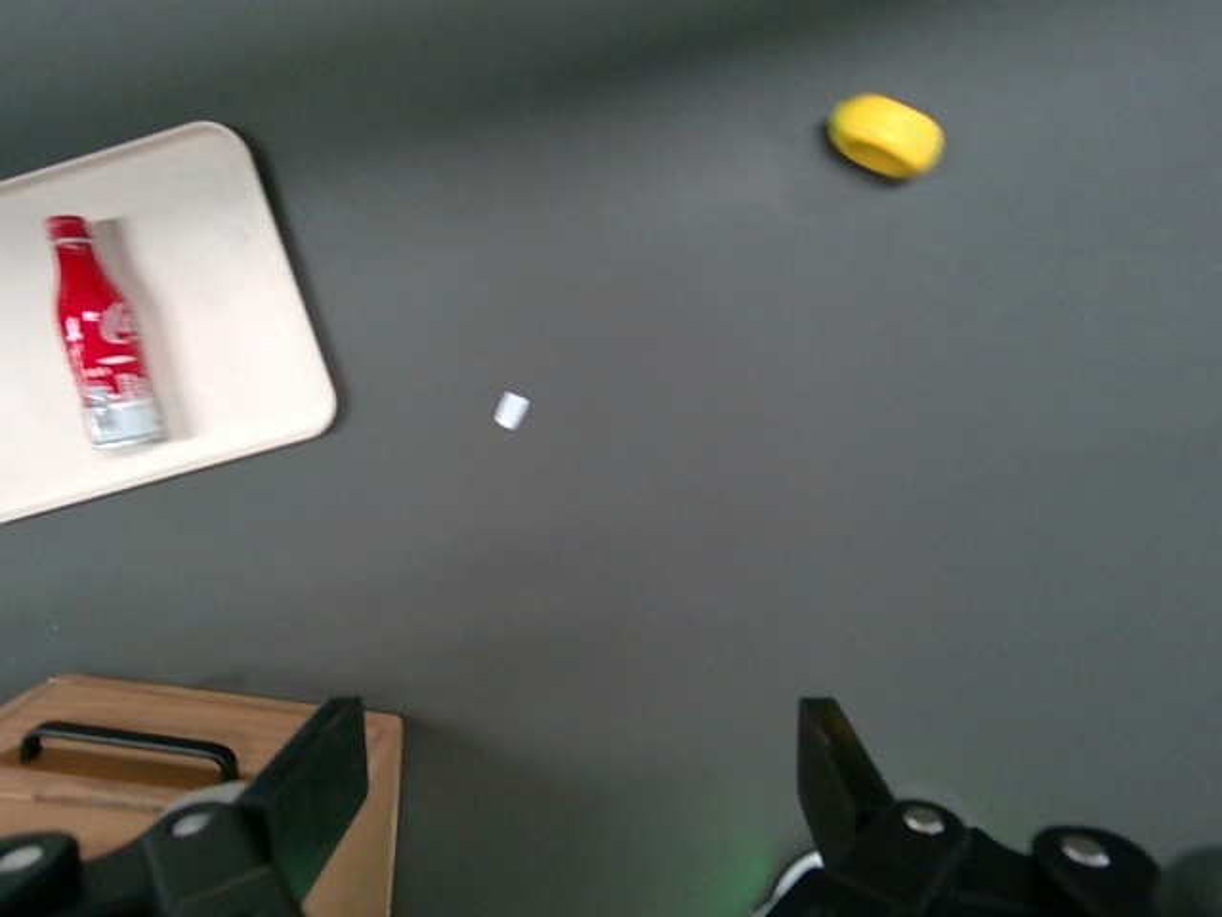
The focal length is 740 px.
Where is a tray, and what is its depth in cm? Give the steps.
Pixel: (176, 205)
Edges: (83, 157), (172, 474)
Apparent span = √((172 - 83)² + (474 - 157)²) = 329 px
Actual span ≈ 26.8 cm
Depth = focal length · actual span / apparent span = 740 · 26.8 / 329 = 60.3 cm
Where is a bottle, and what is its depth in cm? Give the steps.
Pixel: (100, 335)
Edges: (68, 216), (130, 445)
Apparent span = √((130 - 68)² + (445 - 216)²) = 237 px
Actual span ≈ 19.0 cm
Depth = focal length · actual span / apparent span = 740 · 19.0 / 237 = 59.3 cm
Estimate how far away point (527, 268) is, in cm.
61.4
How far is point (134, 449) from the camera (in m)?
0.64
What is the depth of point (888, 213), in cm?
60.5
